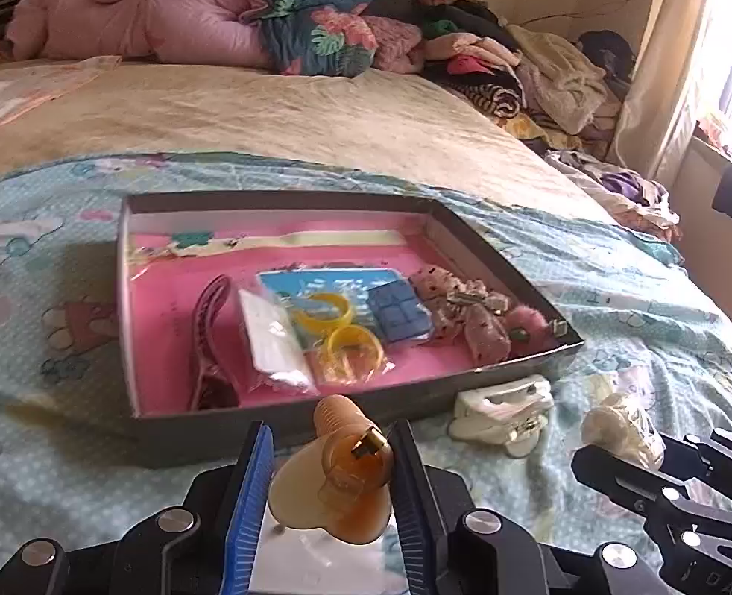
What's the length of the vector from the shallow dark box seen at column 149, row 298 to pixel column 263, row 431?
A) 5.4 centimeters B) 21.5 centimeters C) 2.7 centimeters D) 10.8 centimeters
B)
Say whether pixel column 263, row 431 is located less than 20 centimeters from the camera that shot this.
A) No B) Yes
B)
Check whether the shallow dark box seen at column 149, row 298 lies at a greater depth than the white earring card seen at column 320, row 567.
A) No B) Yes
B)
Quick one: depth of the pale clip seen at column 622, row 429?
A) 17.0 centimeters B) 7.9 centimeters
A)
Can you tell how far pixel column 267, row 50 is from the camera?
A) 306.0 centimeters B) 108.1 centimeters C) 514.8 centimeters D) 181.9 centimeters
B)
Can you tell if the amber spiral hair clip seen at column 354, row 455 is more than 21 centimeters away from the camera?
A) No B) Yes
A)
